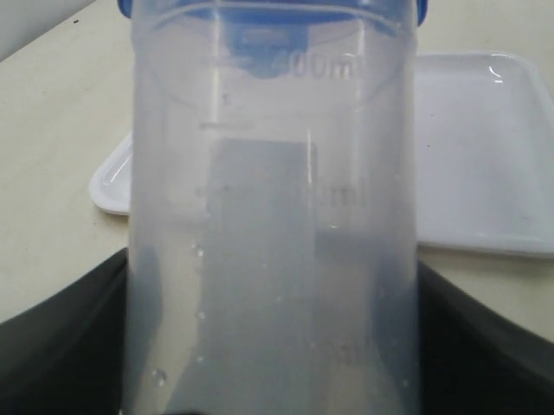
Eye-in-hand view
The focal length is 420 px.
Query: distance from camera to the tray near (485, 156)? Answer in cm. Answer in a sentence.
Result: By my estimate, the tray near (485, 156) is 24.0 cm from the camera.
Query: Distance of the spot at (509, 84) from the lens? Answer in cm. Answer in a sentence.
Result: The distance between the lens and the spot at (509, 84) is 29.1 cm.
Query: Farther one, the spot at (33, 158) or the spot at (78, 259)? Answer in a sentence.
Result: Of the spot at (33, 158) and the spot at (78, 259), the camera is farther from the spot at (33, 158).
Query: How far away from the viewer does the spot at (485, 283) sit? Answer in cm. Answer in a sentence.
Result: The photo places the spot at (485, 283) at a depth of 18.1 cm.
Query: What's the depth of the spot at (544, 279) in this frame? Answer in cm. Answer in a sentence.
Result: The distance between the lens and the spot at (544, 279) is 17.9 cm.
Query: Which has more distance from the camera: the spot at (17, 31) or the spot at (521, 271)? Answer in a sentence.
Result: Of the spot at (521, 271) and the spot at (17, 31), the more distant from the viewpoint is the spot at (17, 31).
